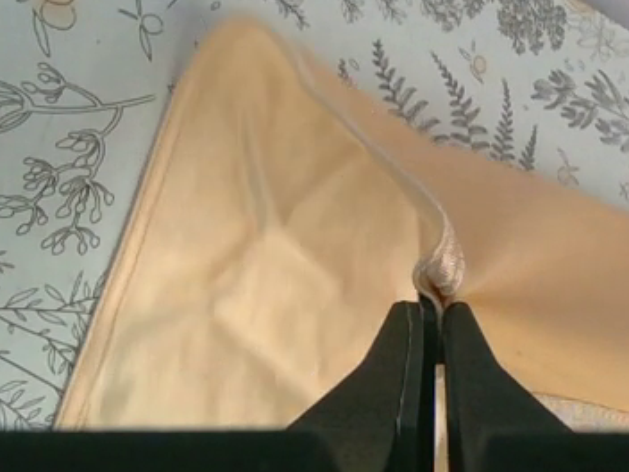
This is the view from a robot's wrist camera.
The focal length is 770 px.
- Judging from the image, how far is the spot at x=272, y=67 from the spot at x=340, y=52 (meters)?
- Estimated: 0.037 meters.
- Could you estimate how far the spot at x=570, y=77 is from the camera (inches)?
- It's 14.4 inches away.
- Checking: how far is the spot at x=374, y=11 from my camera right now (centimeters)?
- Around 30.3 centimeters.
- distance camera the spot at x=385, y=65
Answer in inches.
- Close to 12.0 inches.
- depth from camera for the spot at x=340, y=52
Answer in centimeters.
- The camera is 29.5 centimeters from the spot at x=340, y=52.
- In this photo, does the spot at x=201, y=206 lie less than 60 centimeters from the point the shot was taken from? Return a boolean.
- True
